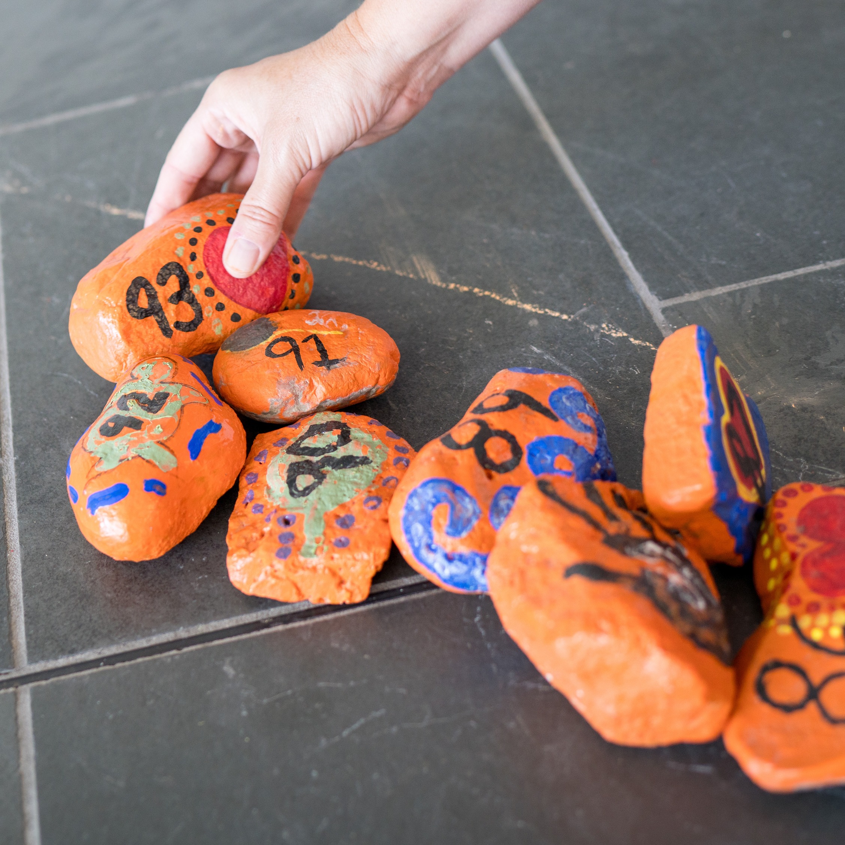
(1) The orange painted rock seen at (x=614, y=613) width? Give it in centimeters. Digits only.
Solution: 8.3
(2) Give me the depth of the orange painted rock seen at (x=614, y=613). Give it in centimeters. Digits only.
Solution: 52.4
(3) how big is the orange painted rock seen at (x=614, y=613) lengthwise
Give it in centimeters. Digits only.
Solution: 13.5
